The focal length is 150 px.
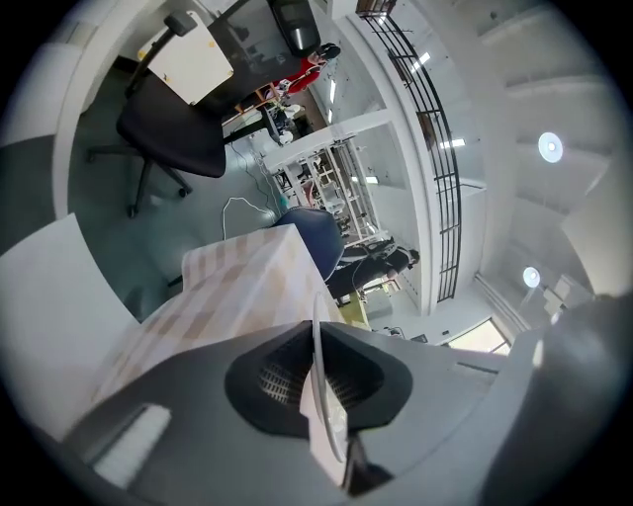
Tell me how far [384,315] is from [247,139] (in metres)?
5.733

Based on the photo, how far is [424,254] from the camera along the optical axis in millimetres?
2959

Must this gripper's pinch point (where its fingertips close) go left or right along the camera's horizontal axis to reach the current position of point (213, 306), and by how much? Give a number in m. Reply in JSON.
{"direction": "left", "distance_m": 0.099}

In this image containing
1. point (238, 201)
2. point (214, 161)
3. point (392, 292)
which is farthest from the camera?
point (392, 292)

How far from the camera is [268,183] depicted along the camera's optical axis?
2.360 m

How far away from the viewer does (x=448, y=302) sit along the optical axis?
362.7 centimetres

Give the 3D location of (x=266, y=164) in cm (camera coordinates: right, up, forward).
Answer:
(-84.1, 143.6, 224.1)

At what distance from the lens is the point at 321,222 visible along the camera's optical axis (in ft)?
2.558

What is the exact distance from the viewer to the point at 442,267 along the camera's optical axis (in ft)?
10.724

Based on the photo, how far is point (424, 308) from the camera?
12.394 ft

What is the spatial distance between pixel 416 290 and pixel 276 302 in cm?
475.6

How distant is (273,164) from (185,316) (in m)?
2.655

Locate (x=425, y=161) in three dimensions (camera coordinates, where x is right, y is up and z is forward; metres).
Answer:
(1.913, 1.560, 2.063)

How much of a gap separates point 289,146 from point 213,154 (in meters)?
1.985

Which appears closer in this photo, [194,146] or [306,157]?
[194,146]

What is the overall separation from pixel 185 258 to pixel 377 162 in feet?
13.223

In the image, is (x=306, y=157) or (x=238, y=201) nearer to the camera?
(x=238, y=201)

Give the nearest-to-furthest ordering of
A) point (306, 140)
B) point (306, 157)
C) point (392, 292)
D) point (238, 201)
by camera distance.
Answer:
1. point (238, 201)
2. point (306, 140)
3. point (306, 157)
4. point (392, 292)

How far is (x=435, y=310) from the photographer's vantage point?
369.7 cm

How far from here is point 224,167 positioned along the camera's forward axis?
0.570 metres

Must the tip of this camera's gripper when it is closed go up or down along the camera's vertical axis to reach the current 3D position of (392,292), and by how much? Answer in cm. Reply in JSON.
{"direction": "down", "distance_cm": 145.8}

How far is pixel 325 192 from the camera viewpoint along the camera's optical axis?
255.8 centimetres

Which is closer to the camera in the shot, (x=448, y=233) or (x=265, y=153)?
(x=265, y=153)

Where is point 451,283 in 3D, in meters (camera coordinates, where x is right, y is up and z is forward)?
(3.942, -0.972, 3.467)

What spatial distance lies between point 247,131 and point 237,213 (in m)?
0.848

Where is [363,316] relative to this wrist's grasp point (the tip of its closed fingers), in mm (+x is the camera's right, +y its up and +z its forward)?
(547, -743, 1546)

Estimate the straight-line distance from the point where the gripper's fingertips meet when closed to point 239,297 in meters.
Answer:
0.072
